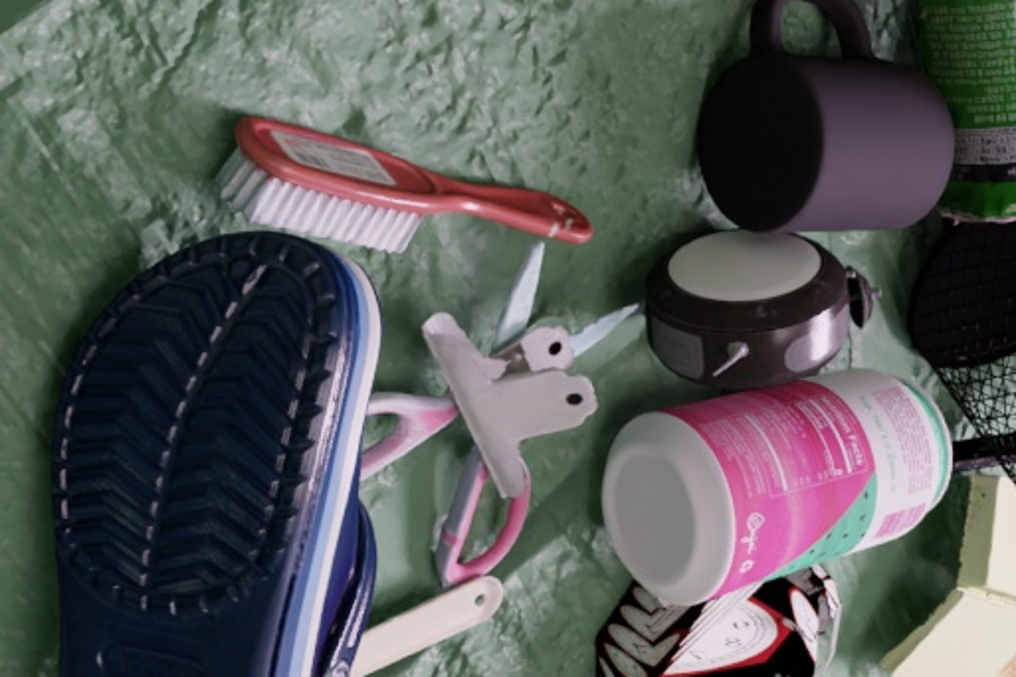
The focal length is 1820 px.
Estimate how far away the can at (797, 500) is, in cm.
86.5
